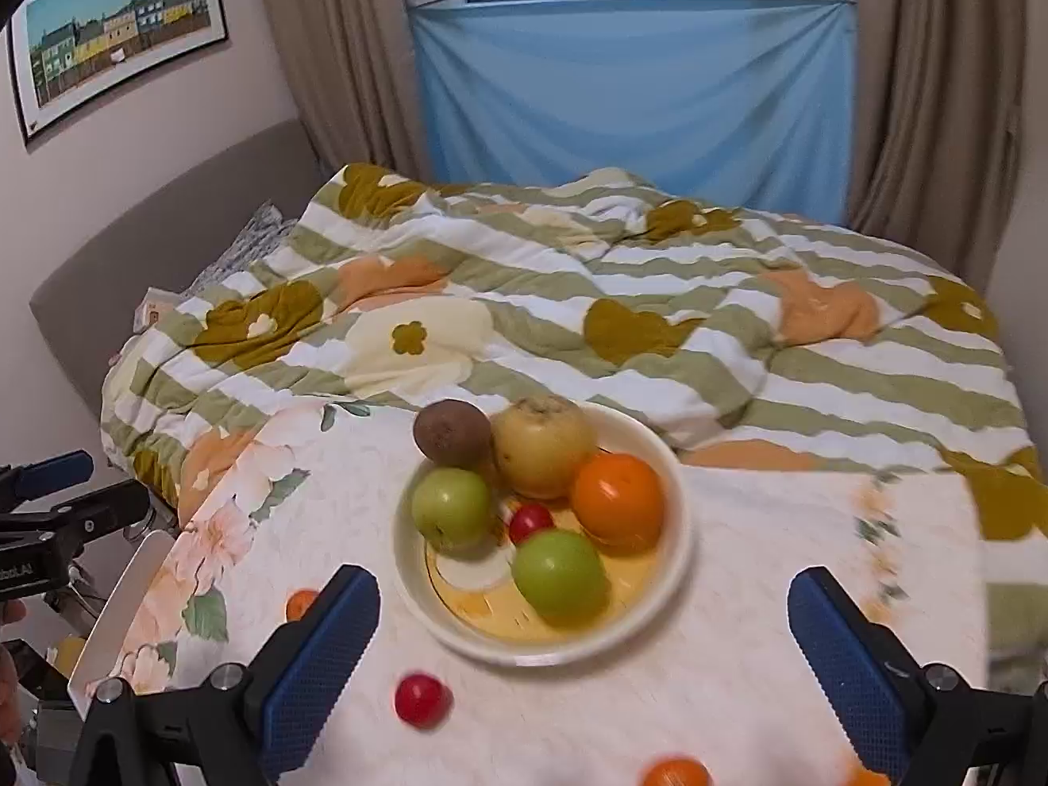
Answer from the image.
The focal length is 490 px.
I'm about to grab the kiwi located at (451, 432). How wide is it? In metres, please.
0.051 m

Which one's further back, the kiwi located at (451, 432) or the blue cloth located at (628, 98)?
the blue cloth

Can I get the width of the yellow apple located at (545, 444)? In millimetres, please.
67 mm

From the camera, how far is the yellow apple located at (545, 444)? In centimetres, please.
30.9 cm

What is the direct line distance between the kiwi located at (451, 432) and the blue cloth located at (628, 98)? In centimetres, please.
132.0 cm

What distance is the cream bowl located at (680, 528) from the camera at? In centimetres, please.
29.3 cm

